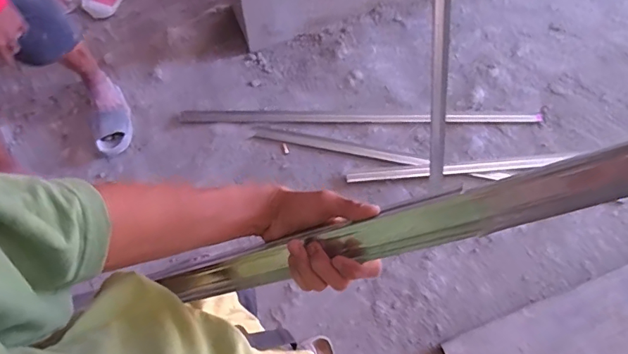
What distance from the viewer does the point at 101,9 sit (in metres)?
1.654

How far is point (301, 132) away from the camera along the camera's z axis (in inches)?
60.50

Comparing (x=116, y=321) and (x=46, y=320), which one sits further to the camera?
(x=116, y=321)

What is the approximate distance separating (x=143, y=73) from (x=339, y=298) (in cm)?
98.1

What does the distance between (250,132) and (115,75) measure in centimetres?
49.5

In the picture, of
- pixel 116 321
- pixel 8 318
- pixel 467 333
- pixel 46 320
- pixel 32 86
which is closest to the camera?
pixel 8 318

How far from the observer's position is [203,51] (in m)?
1.617

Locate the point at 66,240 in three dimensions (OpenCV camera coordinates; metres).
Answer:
(-0.185, 0.048, 0.352)

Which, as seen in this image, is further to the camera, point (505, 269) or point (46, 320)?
point (505, 269)

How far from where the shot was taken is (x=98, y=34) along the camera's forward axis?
1.625 m

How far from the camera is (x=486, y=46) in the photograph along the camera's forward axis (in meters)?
1.662

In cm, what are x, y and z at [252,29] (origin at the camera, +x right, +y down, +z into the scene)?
(-20.0, -47.9, 152.6)

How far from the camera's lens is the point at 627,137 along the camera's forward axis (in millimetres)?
1525

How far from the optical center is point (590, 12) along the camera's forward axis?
169.0cm

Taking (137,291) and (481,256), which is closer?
(137,291)

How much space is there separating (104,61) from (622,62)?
70.05 inches

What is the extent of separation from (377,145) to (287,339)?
38.95 inches

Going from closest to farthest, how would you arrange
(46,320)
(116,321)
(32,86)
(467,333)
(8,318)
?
1. (8,318)
2. (46,320)
3. (116,321)
4. (467,333)
5. (32,86)

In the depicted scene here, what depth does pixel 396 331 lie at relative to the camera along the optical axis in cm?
137.4

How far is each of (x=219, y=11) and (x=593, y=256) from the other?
1446mm

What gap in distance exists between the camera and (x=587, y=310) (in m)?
1.322

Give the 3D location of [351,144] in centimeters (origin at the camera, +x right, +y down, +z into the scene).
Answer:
(12.2, -10.6, 152.0)

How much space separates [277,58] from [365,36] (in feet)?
1.056
